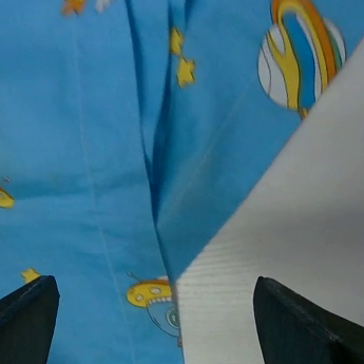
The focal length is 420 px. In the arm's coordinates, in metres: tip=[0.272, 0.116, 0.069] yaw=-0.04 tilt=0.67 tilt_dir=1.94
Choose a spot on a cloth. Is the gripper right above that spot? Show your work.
Cloth: at (11, 114)
Spot straight below the gripper: (194, 238)
Gap right in the picture ≈ -0.101 m
Gap up in the picture ≈ 0.062 m
Picture right, in the arm's axes = (cos(yaw), sin(yaw)) = (cos(-0.04), sin(-0.04)) = (0.999, -0.040)
Picture up, in the arm's axes = (-sin(yaw), cos(yaw)) = (0.040, 0.999)
Move = gap right × picture right + gap up × picture up = -0.101 × (0.999, -0.040) + 0.062 × (0.040, 0.999) = (-0.098, 0.066) m
New position = tip + move = (0.272, 0.116) + (-0.098, 0.066) = (0.174, 0.182) m
Distance to move = √((-0.098)² + 0.066²) = 0.118 m
Lined up (within 0.02 m)? 0.118 ≥ 0.02, so no
